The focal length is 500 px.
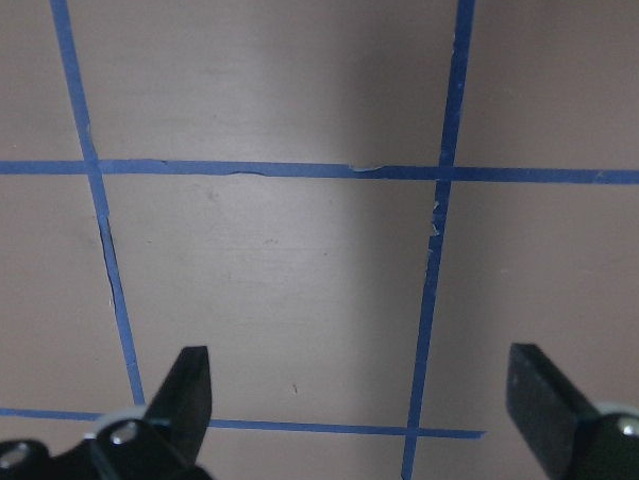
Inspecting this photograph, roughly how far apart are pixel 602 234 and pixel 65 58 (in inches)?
14.66

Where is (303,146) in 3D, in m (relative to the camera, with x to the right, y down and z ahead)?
(-0.010, -0.061, 0.326)

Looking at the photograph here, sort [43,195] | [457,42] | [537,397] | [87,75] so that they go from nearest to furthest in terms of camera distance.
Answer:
[537,397]
[457,42]
[87,75]
[43,195]

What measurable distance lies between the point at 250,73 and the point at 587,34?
201mm

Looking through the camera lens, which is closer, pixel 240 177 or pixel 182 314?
pixel 240 177

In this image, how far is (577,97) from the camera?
0.303 meters

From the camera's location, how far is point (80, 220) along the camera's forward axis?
1.179 feet

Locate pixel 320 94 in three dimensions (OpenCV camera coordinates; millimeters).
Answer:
(1, -91, 311)

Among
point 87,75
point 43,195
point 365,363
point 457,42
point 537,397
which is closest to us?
point 537,397

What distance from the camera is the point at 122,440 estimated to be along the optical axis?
9.6 cm

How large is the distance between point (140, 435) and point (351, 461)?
0.395 m

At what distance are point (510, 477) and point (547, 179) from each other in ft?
0.937

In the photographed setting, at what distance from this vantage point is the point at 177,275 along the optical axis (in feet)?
1.230

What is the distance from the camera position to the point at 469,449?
17.31 inches

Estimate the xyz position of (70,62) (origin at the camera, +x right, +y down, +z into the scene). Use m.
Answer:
(-0.156, -0.111, 0.310)

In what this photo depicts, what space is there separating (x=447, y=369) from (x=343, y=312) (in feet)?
0.326

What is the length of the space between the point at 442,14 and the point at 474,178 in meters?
0.104

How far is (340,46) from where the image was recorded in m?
0.298

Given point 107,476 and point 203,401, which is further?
point 203,401

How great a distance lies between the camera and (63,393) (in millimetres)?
436

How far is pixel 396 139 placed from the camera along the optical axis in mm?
321

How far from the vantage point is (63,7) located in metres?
0.296

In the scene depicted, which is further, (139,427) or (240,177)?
(240,177)
